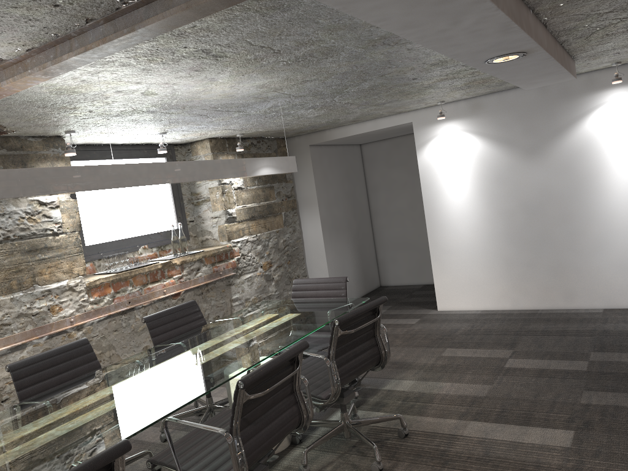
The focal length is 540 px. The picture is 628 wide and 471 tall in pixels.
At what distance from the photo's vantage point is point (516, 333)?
15.4ft

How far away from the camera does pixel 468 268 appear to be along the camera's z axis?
5.63 metres

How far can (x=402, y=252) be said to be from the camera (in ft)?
24.5

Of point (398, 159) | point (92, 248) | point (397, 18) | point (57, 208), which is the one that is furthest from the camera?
point (398, 159)

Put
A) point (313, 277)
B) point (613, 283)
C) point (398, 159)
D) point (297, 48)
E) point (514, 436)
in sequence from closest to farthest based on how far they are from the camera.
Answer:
point (297, 48) → point (514, 436) → point (613, 283) → point (313, 277) → point (398, 159)

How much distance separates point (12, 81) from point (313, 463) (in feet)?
7.72

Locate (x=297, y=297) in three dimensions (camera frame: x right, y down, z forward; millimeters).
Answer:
(-122, 463, 4085)

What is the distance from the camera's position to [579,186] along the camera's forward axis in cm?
498

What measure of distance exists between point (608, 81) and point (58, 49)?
4510mm

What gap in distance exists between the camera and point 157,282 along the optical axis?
4.63 meters

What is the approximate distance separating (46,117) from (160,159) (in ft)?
6.78

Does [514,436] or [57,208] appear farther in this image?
[57,208]

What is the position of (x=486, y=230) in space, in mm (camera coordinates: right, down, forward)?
(1737, -52, 5473)

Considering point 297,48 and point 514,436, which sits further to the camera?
point 514,436

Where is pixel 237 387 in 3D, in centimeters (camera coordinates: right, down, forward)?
(-28, 56, 201)

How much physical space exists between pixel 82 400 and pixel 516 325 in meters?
3.79

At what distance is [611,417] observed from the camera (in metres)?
3.00

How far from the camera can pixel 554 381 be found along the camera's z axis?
360cm

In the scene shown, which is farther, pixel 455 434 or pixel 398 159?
pixel 398 159

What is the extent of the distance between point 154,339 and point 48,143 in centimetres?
164

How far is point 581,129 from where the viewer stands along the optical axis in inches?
193

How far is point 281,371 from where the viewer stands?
231 cm

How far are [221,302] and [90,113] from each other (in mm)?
2452
